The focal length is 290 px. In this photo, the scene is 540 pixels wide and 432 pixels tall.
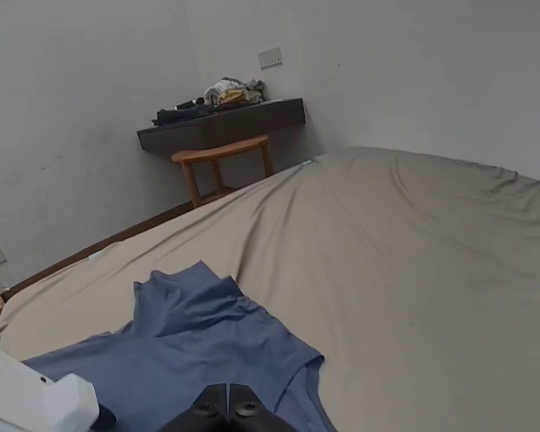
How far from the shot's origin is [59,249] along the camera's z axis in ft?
5.275

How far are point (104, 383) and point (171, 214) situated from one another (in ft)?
6.197

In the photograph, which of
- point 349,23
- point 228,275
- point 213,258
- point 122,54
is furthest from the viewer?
point 122,54

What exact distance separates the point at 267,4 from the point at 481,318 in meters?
1.646

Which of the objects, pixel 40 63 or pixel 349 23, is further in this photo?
pixel 40 63

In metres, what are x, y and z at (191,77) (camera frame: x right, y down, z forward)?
(-0.546, -1.039, 1.975)

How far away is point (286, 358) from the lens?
1.093 feet

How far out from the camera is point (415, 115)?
1.066m

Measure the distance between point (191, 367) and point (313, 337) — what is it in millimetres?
165

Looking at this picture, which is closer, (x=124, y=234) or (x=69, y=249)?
(x=69, y=249)

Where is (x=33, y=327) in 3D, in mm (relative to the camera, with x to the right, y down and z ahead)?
(-485, 215, 434)

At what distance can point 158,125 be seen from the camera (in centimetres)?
154.7

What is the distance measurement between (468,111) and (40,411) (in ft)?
4.288

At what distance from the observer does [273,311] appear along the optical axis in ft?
1.375

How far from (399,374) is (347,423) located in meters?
0.088

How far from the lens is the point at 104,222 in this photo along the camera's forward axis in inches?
70.38

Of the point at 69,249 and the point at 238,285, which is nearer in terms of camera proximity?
the point at 238,285

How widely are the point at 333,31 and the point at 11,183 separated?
6.472 feet

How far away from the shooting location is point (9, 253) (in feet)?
4.480

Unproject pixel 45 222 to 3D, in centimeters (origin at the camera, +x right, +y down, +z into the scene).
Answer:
(-144.0, -0.7, 152.0)

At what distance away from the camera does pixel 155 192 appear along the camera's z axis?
1993mm

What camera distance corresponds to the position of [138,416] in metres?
0.263

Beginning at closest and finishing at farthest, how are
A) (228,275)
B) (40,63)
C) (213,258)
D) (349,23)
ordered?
1. (228,275)
2. (213,258)
3. (349,23)
4. (40,63)
